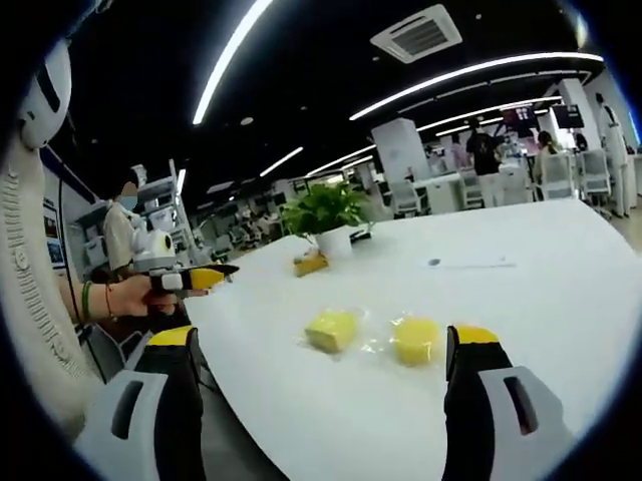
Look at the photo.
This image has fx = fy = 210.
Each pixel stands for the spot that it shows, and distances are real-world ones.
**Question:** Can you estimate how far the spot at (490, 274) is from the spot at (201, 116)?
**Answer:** 316 cm

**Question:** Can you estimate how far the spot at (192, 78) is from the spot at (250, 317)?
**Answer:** 266 cm

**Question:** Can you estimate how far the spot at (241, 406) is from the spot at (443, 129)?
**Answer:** 670 cm

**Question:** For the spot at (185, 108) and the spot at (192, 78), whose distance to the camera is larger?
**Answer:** the spot at (185, 108)

